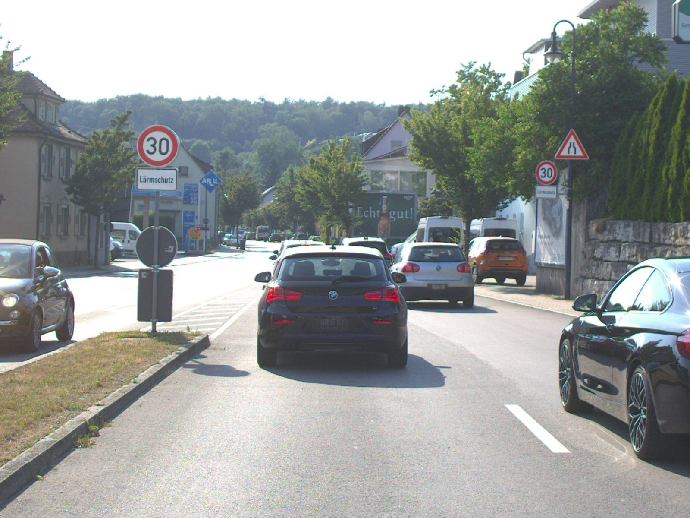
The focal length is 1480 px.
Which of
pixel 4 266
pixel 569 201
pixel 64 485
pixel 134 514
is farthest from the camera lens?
pixel 569 201

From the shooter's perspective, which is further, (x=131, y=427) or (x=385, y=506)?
(x=131, y=427)

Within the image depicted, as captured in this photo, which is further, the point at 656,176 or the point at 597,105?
the point at 597,105

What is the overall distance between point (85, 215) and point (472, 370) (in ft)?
203

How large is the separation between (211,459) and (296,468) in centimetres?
73

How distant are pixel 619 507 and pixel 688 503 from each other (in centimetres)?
44

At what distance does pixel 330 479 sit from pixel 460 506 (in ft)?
3.72

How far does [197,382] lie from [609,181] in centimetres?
2320

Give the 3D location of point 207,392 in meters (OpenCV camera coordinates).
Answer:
(-1.37, 1.32, 14.71)

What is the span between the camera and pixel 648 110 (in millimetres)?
37019

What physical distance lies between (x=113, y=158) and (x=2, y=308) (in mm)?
55743

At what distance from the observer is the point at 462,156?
4846 cm

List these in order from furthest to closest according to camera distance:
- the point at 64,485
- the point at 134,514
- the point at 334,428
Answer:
the point at 334,428 → the point at 64,485 → the point at 134,514

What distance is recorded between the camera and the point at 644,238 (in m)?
33.3

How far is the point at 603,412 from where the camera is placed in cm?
1241

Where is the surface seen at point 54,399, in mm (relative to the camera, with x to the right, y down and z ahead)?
(-2419, 1167, 12337)

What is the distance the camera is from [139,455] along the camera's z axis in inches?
405

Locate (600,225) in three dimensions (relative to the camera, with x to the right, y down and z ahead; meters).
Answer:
(6.37, -0.84, 36.87)

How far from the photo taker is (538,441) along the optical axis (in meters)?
11.3

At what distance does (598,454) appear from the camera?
35.2 feet

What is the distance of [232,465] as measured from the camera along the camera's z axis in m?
10.1

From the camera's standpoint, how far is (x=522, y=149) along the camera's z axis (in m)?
41.4

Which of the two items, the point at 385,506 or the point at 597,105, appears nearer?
the point at 385,506
